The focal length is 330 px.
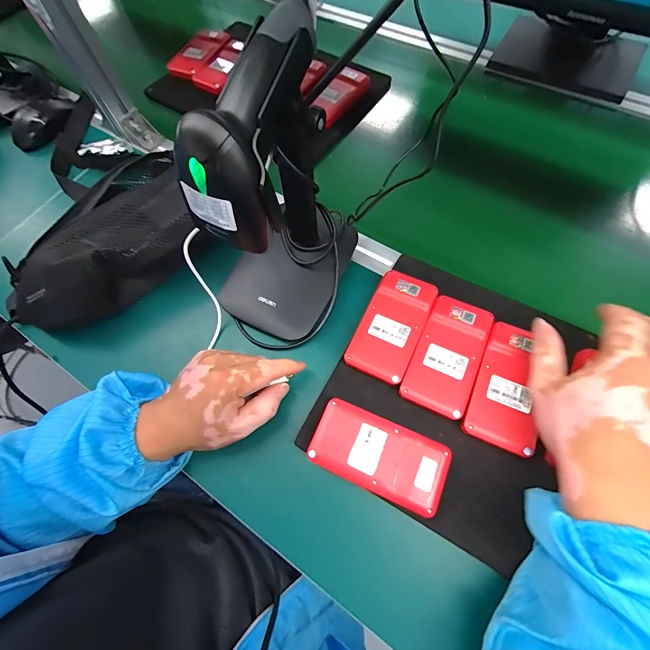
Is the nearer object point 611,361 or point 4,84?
point 611,361

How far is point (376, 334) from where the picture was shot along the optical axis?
34.4 cm

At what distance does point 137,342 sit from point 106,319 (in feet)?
0.160

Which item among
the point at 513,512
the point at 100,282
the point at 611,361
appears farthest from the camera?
the point at 100,282

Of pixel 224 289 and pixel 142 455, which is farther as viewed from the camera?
pixel 224 289

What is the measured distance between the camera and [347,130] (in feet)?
1.705

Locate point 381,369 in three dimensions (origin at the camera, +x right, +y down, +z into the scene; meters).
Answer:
(0.056, 0.045, 0.332)

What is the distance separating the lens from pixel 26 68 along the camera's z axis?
58.3cm

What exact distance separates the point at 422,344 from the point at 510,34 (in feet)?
1.964

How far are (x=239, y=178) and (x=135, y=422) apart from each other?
238 mm

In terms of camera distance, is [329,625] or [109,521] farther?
[329,625]

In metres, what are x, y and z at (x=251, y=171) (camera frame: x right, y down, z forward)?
(-0.044, -0.093, 0.199)

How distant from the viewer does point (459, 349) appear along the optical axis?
13.08 inches

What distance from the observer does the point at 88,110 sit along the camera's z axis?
0.550m

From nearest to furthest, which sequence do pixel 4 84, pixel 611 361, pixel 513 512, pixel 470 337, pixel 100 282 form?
pixel 611 361
pixel 513 512
pixel 470 337
pixel 100 282
pixel 4 84

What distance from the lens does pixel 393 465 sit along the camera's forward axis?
0.963 feet

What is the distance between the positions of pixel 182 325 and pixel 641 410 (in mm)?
422

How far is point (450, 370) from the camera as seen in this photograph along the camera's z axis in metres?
0.324

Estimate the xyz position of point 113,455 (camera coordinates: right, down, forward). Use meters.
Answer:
(-0.182, 0.112, 0.283)

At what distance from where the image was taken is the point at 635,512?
0.690ft

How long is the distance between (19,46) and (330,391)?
1050mm

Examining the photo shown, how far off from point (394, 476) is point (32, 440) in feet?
1.087

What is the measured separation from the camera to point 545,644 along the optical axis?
0.706 feet
